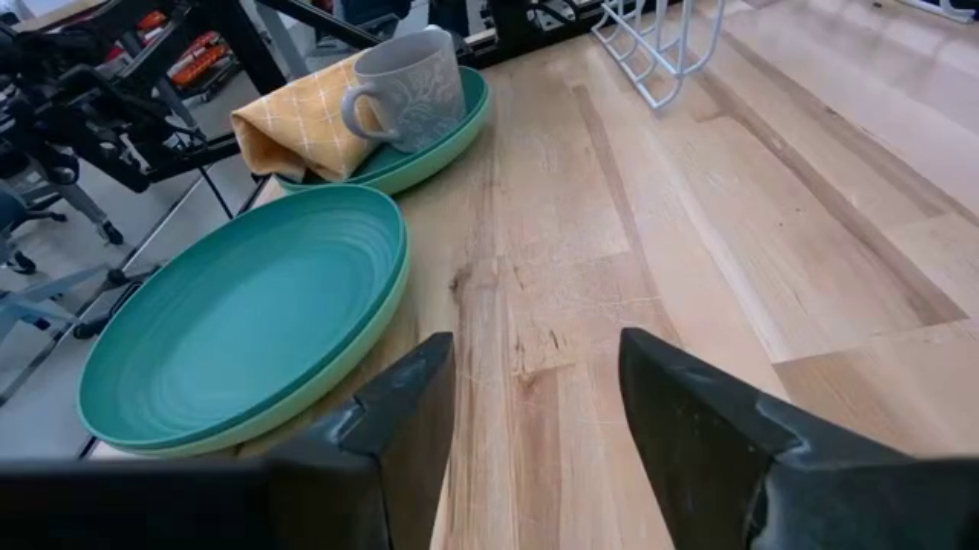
Vertical direction of the small grey mug at x=406, y=71 from the teal plate at x=247, y=315 in the frame: up
The gripper backs away from the teal plate at x=247, y=315 by moving to the right.
In this photo, the way the small grey mug at x=406, y=71 must go, left or right, to reach the teal plate at x=247, y=315 is left.
